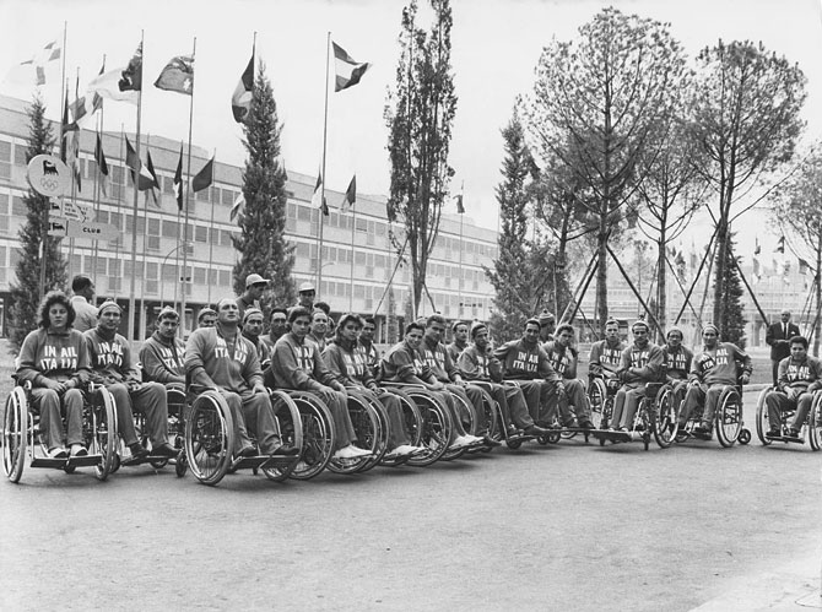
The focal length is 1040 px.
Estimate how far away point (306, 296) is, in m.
11.609
